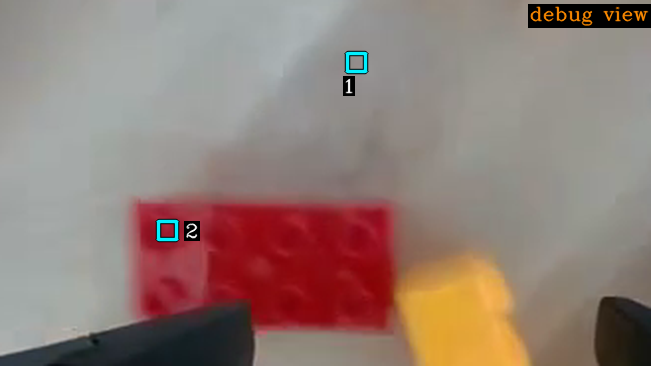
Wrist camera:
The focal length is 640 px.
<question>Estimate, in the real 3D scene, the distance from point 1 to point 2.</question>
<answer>Roughly 6.0 centimetres</answer>
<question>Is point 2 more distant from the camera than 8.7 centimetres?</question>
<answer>Yes</answer>
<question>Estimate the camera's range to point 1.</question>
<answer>Roughly 15.9 centimetres</answer>
